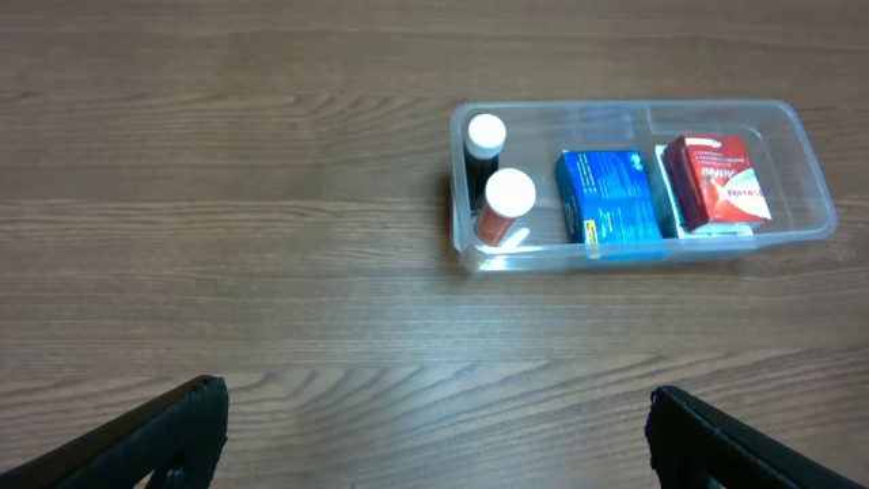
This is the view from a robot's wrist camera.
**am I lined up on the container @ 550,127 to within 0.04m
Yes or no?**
no

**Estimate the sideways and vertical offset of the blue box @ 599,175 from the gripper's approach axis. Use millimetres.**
Go 157mm to the right and 54mm down.

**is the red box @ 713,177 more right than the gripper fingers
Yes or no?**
yes

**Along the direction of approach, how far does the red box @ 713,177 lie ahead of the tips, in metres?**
Estimated 0.309m.

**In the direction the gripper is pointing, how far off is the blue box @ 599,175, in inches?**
I'd say 13.5in.

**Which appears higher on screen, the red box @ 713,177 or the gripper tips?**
In the image, the red box @ 713,177 appears higher than the gripper tips.

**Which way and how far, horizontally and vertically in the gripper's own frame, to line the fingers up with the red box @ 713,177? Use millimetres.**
Move 247mm to the right and 45mm down.

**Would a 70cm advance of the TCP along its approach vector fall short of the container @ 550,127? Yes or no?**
no

